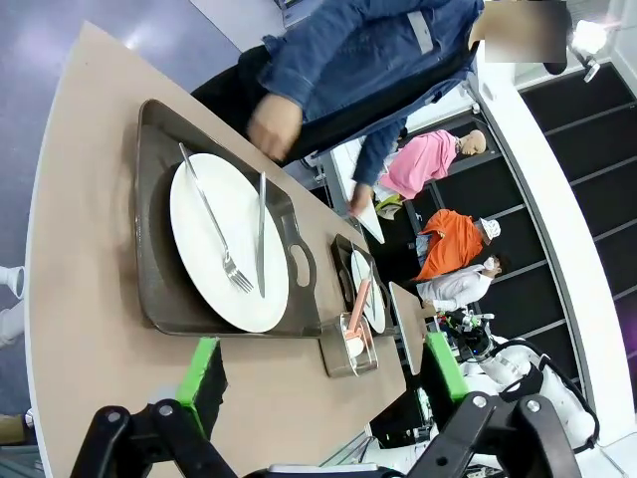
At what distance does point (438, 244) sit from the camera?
3211mm

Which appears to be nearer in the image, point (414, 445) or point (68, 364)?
point (68, 364)

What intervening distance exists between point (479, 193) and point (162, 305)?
184.03 inches

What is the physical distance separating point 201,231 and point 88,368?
0.728 ft

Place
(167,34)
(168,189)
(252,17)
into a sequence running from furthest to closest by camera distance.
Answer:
(252,17) → (167,34) → (168,189)

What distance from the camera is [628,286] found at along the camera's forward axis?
3.070 meters

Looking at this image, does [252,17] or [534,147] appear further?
[534,147]

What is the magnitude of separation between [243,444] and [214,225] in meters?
0.272

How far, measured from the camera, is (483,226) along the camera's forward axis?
3294 millimetres

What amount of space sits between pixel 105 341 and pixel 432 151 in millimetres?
2588

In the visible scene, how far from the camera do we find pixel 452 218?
10.774ft

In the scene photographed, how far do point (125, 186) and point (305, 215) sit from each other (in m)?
0.521

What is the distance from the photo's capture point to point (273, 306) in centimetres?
51.4

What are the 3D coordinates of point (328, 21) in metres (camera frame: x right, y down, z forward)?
(0.021, -0.418, 0.589)

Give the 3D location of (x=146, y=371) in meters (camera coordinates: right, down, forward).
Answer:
(-0.156, 0.117, 0.292)

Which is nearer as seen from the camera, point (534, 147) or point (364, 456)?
point (364, 456)

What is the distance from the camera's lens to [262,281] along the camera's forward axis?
517 millimetres

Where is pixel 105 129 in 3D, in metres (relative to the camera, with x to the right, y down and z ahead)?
(-0.231, -0.124, 0.333)

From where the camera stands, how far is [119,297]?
294 millimetres

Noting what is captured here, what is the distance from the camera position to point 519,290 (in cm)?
400.5

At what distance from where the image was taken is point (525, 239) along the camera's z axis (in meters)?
4.040

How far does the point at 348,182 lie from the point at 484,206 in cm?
345.2

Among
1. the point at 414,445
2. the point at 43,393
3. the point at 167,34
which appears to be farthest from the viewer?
the point at 167,34
